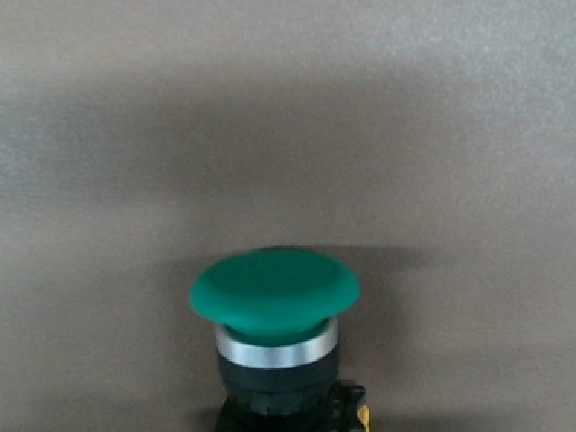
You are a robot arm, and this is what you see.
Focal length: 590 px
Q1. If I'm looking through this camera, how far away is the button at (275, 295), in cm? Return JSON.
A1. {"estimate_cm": 13.2}

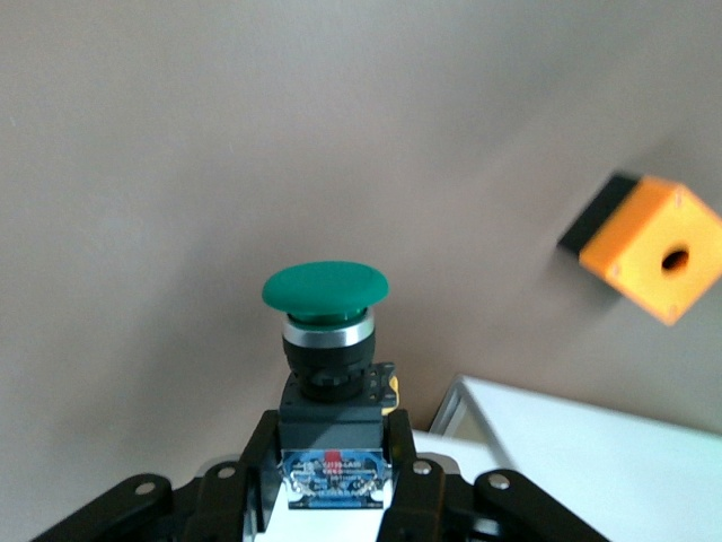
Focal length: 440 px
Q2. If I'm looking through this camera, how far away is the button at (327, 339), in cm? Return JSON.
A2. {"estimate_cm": 12.9}

